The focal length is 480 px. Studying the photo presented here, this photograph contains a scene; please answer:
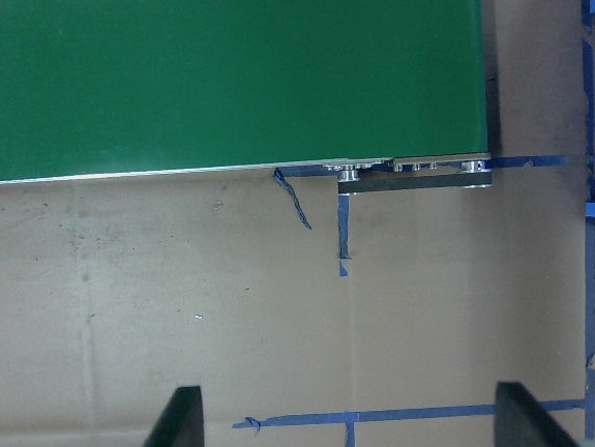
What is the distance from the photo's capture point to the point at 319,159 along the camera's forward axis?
15.00 inches

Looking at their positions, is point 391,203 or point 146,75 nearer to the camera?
point 146,75

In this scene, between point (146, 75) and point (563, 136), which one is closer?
point (146, 75)

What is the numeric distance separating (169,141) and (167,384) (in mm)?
237

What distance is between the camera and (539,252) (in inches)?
18.03

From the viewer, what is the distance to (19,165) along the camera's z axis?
38.4 cm

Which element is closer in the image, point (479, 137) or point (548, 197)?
point (479, 137)

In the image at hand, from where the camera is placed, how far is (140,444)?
47.1cm

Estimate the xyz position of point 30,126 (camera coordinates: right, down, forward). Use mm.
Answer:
(-210, -76, 384)

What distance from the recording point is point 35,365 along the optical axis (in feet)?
1.53

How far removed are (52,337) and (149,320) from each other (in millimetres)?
94

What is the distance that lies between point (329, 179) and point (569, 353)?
291 millimetres

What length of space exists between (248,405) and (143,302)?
5.57 inches

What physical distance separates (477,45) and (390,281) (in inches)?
8.71

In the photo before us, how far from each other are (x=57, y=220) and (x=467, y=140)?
0.37 meters

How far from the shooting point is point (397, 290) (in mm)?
461

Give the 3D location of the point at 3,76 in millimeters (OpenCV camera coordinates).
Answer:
(-231, -116, 383)

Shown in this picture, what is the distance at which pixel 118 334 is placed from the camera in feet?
1.52

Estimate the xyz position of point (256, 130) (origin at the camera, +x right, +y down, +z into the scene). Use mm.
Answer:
(-33, -73, 382)

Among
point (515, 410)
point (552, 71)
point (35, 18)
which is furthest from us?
point (552, 71)

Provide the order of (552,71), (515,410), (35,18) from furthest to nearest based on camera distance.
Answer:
(552,71)
(35,18)
(515,410)

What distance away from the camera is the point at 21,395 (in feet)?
1.53

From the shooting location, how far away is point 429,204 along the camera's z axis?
0.46 meters
